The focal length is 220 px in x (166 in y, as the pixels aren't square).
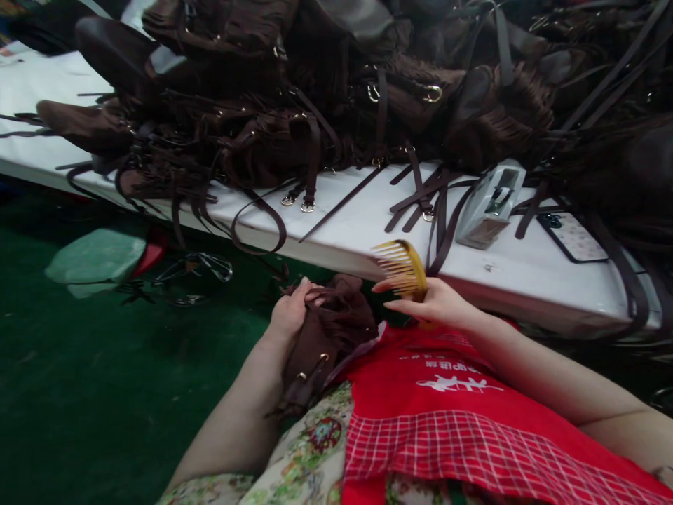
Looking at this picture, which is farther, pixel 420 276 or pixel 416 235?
pixel 416 235

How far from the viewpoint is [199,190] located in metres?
0.534

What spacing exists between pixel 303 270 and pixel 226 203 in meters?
0.746

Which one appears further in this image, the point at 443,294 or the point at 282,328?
the point at 282,328

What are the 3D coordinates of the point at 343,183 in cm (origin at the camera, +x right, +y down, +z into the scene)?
(1.9, -23.0, 55.7)

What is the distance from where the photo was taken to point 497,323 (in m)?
0.257

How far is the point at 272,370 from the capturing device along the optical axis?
1.018 ft

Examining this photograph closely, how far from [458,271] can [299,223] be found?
0.359 meters

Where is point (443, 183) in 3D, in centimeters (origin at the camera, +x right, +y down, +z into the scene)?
(26.5, -22.6, 52.0)

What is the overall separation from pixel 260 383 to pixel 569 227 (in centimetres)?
68.4

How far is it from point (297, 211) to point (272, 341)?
35.3 cm

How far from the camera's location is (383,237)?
1.498 ft

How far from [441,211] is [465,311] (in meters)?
0.324

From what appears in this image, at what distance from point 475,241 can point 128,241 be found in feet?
3.679

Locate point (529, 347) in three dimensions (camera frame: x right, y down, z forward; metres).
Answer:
(0.232, 0.151, 0.241)

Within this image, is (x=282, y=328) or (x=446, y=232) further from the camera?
(x=446, y=232)

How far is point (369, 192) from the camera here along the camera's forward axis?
0.530 m

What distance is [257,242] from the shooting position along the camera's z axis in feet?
2.150

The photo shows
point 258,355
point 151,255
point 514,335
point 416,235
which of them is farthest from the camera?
point 151,255

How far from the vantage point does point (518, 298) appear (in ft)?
1.307

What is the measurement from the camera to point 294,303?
32.7 cm

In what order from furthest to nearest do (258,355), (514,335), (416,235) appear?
(416,235) > (258,355) > (514,335)

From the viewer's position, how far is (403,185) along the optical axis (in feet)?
1.766
